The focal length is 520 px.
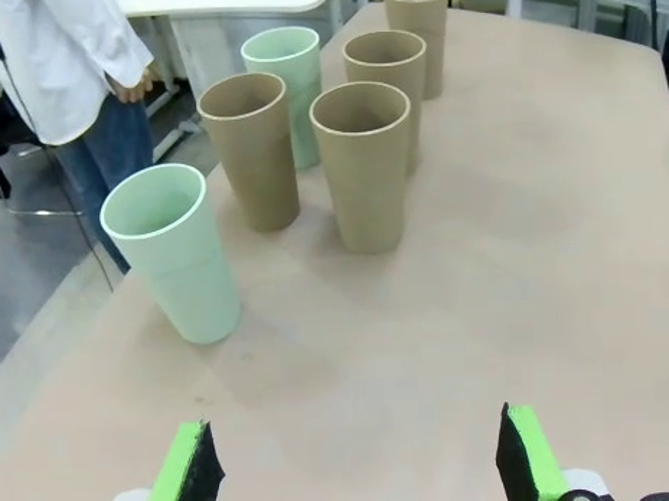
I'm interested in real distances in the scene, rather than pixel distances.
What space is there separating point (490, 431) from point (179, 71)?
9.005ft

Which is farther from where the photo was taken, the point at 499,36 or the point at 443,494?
the point at 499,36

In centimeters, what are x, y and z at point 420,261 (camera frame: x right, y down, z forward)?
(8.8, 1.1, 52.9)

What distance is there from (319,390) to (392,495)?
0.373ft

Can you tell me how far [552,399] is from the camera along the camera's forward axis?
1.337 feet

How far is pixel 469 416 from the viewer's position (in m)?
0.407

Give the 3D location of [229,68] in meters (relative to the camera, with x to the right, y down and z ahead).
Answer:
(-0.446, -0.797, 2.151)

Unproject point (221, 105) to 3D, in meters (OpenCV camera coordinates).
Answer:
(-0.115, -0.150, 0.514)

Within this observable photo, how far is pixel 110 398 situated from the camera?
1.475 feet

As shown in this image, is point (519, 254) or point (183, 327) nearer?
point (183, 327)

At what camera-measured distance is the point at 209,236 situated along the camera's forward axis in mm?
410

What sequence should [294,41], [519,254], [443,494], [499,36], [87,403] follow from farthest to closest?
[499,36], [294,41], [519,254], [87,403], [443,494]

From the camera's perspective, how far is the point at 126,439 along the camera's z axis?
1.376 ft

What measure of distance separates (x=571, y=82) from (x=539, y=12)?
1966 millimetres

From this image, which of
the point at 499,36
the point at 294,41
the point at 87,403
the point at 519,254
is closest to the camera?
the point at 87,403

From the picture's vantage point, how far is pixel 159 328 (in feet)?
1.649

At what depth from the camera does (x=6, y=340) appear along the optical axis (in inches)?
64.49

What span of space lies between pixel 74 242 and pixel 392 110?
6.113 feet

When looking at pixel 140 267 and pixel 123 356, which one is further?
pixel 123 356

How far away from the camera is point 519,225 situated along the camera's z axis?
0.548 m

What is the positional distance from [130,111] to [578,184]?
1026mm

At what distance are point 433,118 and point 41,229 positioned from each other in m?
1.966

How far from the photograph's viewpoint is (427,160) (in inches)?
25.16
